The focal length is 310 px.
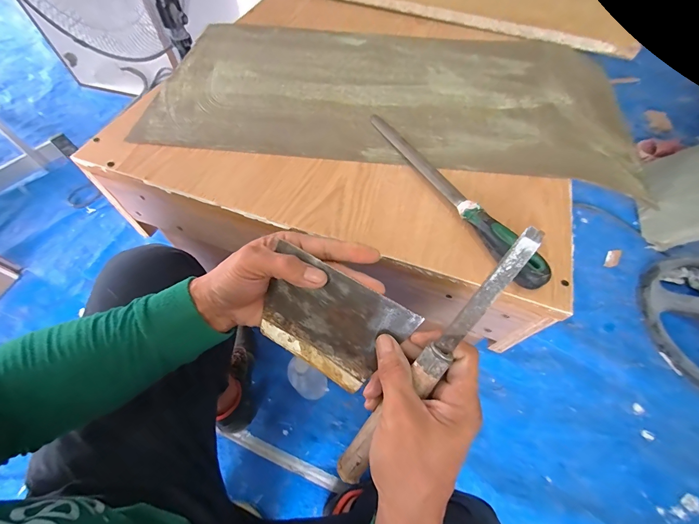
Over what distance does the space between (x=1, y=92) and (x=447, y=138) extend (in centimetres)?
222.0

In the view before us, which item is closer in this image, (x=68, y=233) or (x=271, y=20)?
(x=271, y=20)

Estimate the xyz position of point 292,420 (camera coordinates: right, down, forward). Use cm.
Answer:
(-14.8, 41.3, 81.2)

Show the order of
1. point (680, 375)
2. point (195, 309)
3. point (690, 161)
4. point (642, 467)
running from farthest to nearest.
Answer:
point (690, 161), point (680, 375), point (642, 467), point (195, 309)

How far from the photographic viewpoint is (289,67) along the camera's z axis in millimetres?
501

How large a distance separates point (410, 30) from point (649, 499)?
117.9 cm

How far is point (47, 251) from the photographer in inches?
41.28

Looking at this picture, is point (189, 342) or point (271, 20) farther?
point (271, 20)

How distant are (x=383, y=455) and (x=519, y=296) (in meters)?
0.197

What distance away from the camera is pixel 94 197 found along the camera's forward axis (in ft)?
3.868

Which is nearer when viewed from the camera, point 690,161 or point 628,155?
point 628,155

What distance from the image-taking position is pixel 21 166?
1.162 metres

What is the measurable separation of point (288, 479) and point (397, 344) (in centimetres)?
69.2

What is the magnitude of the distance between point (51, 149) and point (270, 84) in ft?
4.118

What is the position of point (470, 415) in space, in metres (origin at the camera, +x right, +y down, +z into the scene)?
(0.091, 0.115, 0.233)

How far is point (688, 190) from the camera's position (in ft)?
3.359

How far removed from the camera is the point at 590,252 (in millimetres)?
1090

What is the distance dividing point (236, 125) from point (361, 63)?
0.822 ft

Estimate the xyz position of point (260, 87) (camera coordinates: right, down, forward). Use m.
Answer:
(-0.134, -0.265, 0.472)

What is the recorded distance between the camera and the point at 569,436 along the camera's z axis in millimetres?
808

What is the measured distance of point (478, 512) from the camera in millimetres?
309

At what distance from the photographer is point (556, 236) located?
0.345 meters

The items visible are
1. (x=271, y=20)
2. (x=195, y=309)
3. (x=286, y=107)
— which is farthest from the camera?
(x=271, y=20)
